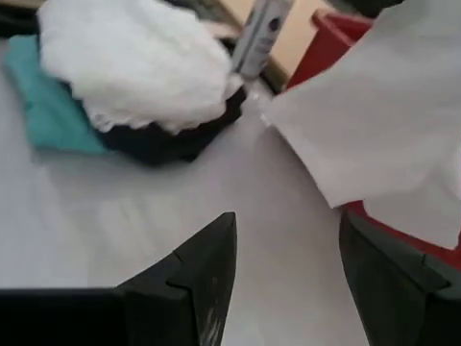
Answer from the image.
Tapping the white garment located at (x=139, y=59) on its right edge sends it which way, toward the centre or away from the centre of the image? Away from the centre
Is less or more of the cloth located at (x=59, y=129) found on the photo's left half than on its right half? More
